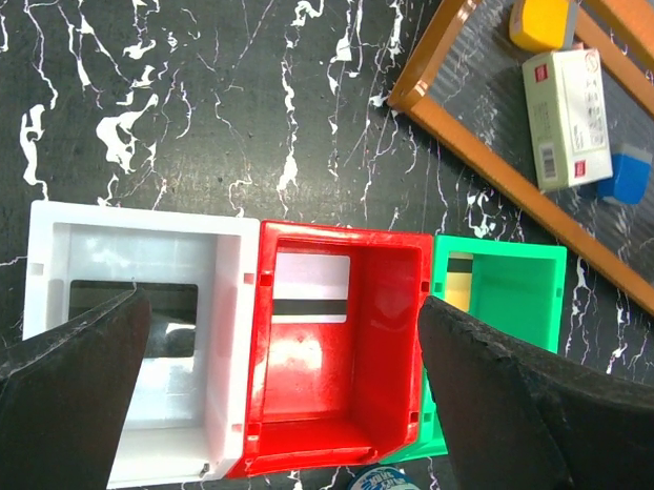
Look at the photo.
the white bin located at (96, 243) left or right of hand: Left.
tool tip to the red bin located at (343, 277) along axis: 0.130 meters.
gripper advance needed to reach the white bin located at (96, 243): 0.115 meters.
